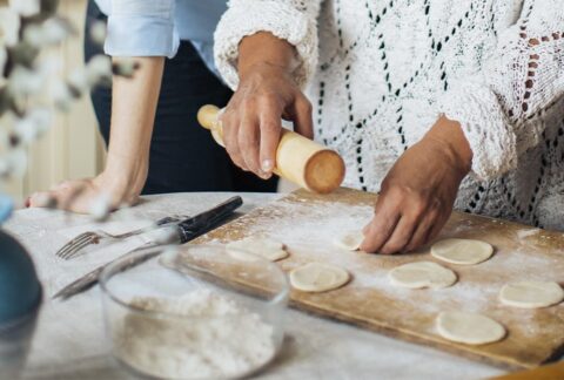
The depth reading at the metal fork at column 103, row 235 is 1.70 m.
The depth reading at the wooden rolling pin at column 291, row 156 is 1.60 m.
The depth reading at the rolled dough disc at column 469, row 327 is 1.43 m.
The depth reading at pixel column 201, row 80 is 2.27 m.
